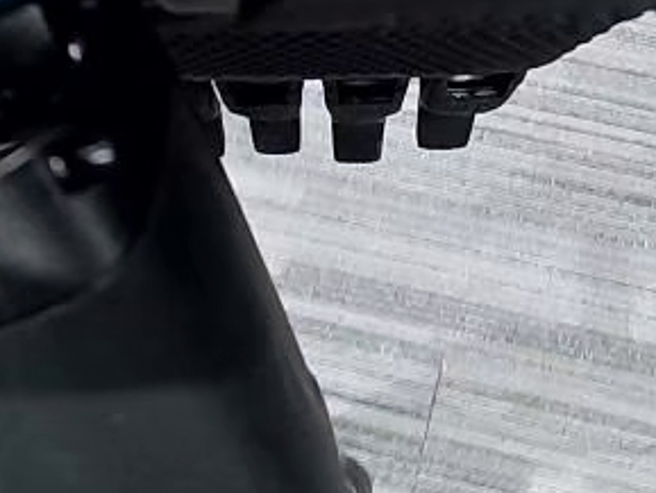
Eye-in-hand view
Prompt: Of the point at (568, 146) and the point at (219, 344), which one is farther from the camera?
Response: the point at (568, 146)

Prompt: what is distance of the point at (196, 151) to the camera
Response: 6.8 cm

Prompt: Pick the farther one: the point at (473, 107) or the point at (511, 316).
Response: the point at (511, 316)

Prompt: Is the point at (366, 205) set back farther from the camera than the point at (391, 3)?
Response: yes

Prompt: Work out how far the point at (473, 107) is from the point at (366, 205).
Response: 51.2 cm

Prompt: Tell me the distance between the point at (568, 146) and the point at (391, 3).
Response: 61.7 cm

